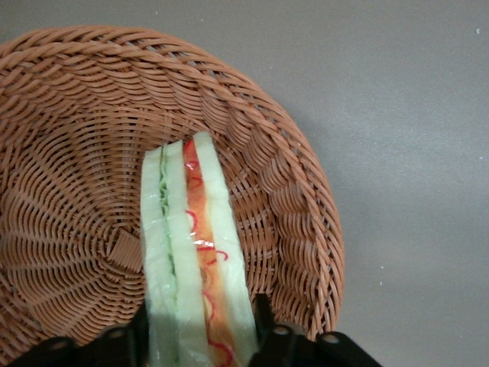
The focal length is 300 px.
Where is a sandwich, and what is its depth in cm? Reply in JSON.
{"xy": [194, 251], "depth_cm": 15.0}
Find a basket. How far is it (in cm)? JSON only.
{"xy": [69, 152], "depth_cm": 21.2}
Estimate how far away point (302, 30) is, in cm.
20.8
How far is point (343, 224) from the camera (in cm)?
22.9
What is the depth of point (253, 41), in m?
0.210
